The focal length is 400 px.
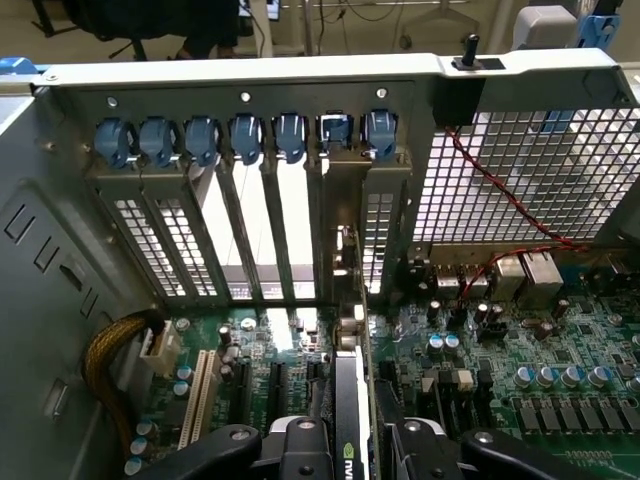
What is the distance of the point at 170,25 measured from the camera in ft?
5.999

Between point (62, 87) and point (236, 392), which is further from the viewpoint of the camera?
point (236, 392)

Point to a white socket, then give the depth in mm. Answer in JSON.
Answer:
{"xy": [201, 395], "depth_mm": 209}

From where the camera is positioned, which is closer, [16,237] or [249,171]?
[16,237]

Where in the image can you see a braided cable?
(111, 350)

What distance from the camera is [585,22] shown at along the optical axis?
27.7 cm

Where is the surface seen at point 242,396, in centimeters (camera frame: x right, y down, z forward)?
(-4.2, 8.4, 21.6)

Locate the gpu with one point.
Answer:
[347, 395]

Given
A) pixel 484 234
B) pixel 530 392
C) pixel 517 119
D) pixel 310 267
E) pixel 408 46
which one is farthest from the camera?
pixel 408 46

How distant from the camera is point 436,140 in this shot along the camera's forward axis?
7.28 inches

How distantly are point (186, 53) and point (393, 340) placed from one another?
214.4 centimetres

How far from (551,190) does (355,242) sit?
11.1 centimetres

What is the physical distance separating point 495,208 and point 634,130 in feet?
0.230

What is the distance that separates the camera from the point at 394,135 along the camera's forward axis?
0.175 meters

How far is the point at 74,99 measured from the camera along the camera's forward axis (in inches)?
6.49

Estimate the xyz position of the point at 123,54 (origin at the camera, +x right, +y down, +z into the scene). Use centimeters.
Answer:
(-120.2, -116.8, 239.0)

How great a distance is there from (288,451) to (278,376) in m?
0.138

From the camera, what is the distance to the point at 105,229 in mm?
198

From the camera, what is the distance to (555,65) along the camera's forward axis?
14.8cm

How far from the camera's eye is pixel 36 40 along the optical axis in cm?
283.0
